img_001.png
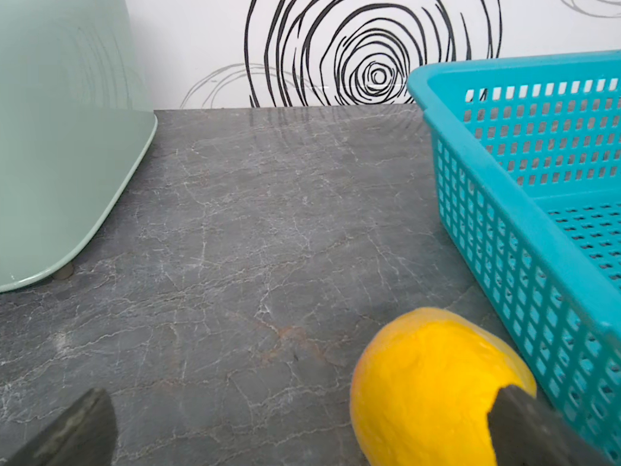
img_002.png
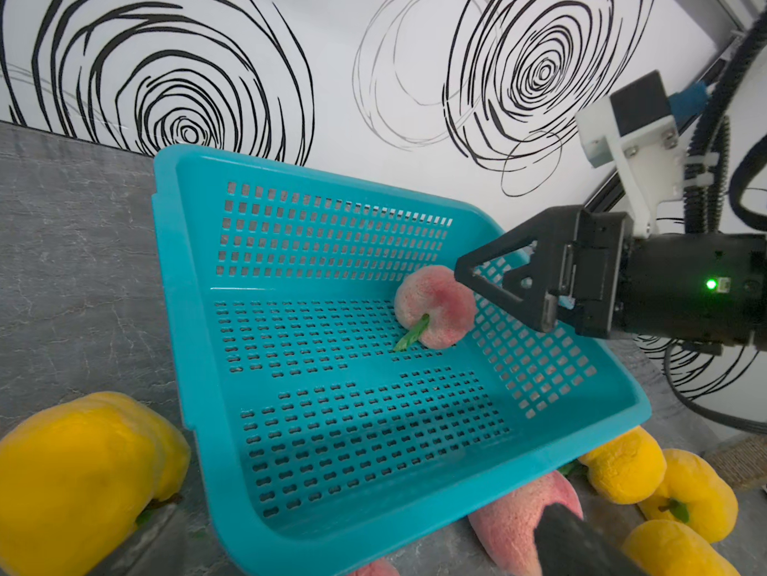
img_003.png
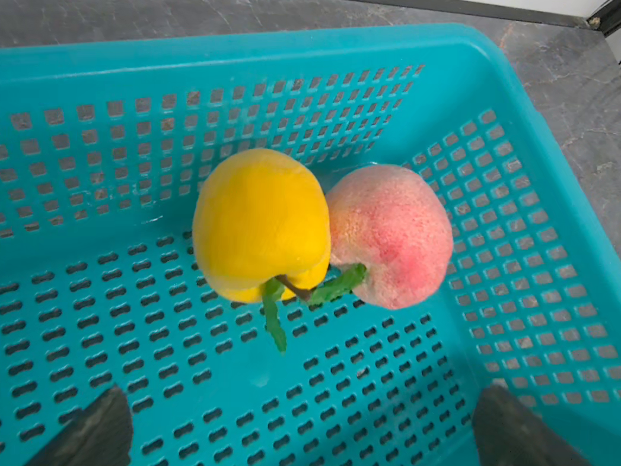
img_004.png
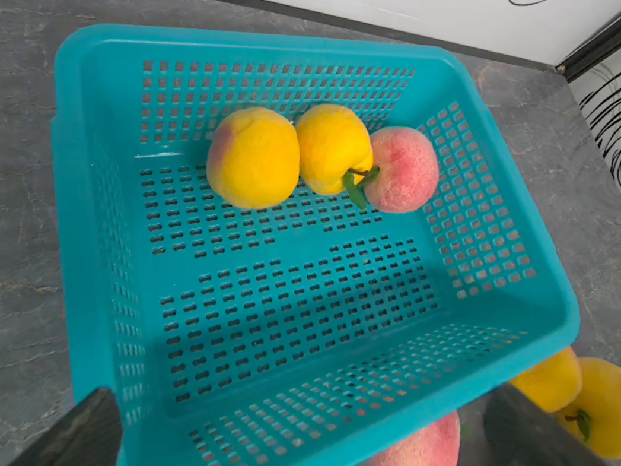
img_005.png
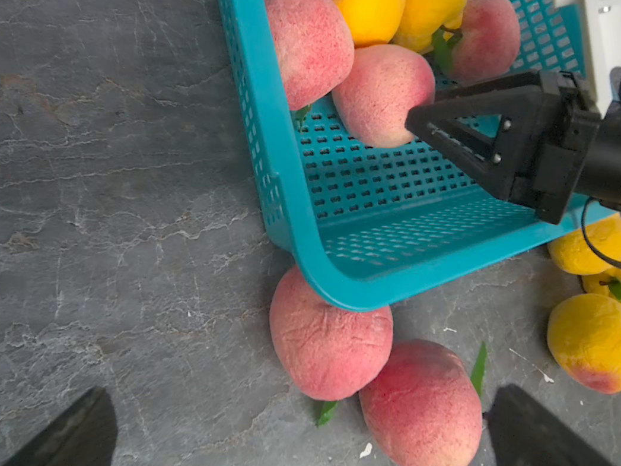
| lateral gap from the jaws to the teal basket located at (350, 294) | right 0.022 m |
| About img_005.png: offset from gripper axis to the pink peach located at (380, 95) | right 0.055 m, then up 0.011 m |
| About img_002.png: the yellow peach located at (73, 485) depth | 0.141 m |
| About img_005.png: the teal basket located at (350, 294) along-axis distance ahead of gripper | 0.072 m |
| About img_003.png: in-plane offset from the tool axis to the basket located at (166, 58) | left 0.052 m, then up 0.057 m |
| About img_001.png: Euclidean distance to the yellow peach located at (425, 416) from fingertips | 0.068 m |
